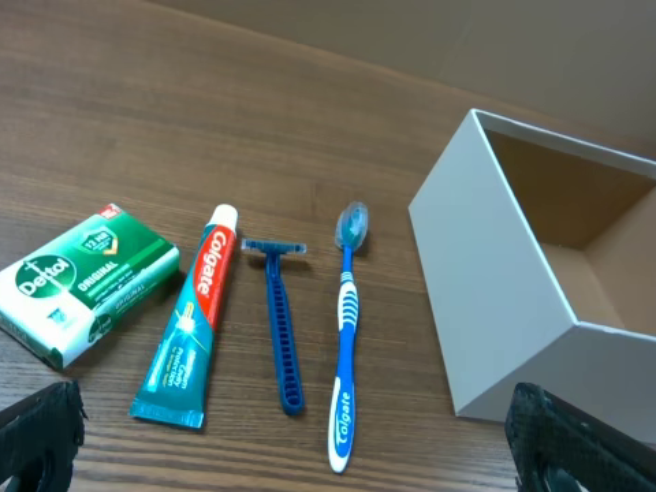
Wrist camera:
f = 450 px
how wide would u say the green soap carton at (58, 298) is Close to 5.4 centimeters.
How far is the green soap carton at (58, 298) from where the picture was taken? That's 21.4 centimeters.
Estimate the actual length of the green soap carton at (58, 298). Around 8.5 centimeters, longest side.
